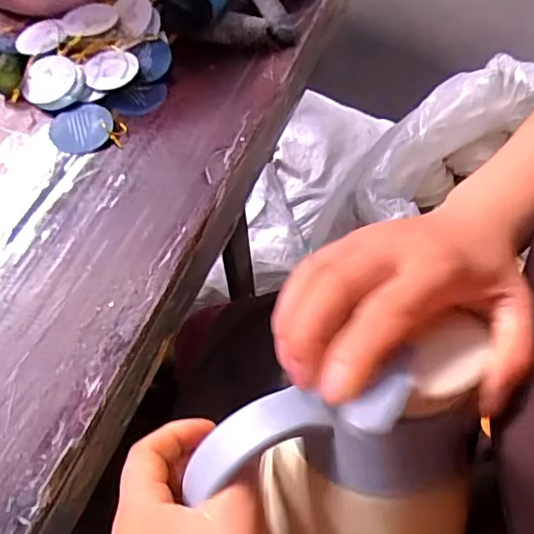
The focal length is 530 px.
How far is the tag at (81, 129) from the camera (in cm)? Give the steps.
Opposite edges: (48, 129), (114, 129)
Real size ≈ 5.5 cm
Size in the image = 114 - 48 = 66 px
Distance from the camera = focal length · real size / size in the image = 530 · 5.5 / 66 = 44.2 cm
